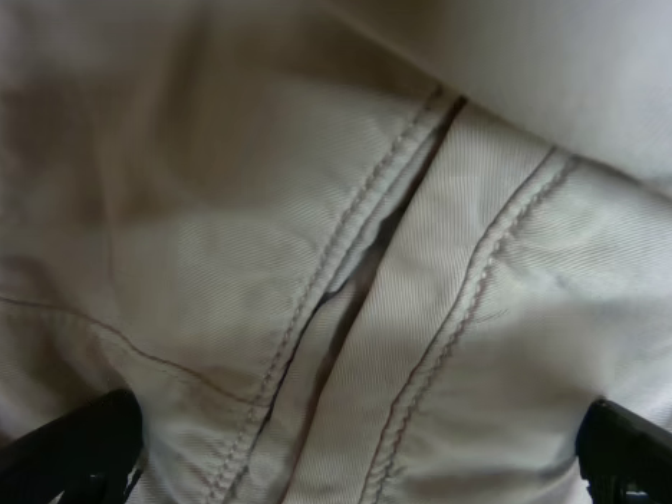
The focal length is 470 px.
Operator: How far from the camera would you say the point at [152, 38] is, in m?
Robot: Its depth is about 0.085 m.
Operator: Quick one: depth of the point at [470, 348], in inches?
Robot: The camera is 3.4 in from the point at [470, 348].
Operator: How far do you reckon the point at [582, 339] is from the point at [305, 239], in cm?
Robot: Looks like 5.6 cm.
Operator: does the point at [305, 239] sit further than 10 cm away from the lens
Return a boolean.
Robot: false
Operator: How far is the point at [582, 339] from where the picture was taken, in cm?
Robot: Close to 8.6 cm.
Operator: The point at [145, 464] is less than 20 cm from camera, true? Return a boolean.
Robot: true
